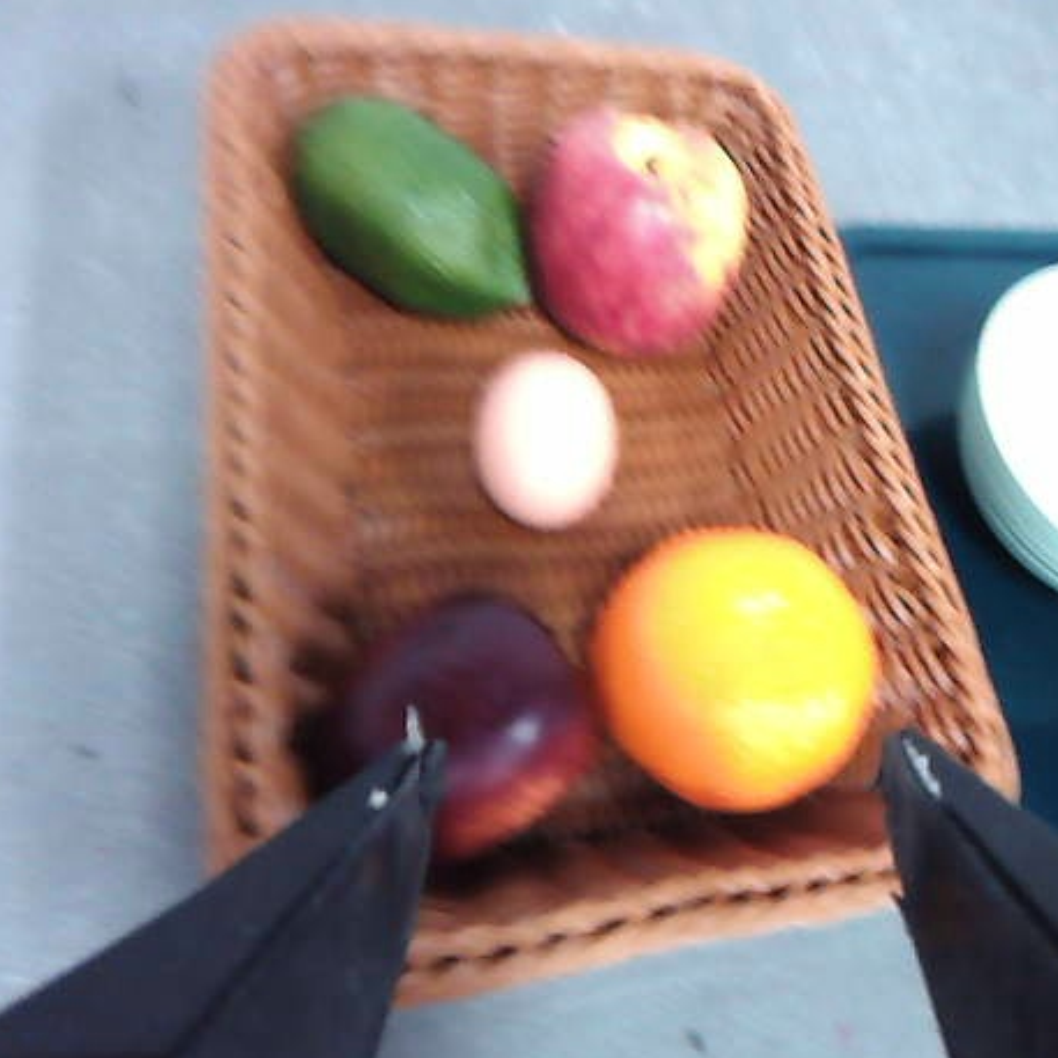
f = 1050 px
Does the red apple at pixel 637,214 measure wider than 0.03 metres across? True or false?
true
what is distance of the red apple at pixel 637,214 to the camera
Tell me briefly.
In this image, the depth of the red apple at pixel 637,214 is roughly 0.318 metres.
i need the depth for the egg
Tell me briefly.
From the viewpoint of this photo, the egg is 0.307 metres away.
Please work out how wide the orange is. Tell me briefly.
The true width of the orange is 0.076 metres.
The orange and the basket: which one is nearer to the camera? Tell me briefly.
Depth-wise, of the orange and the basket, the nearer is the orange.
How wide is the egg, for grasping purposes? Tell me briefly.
The egg is approximately 0.043 metres in width.
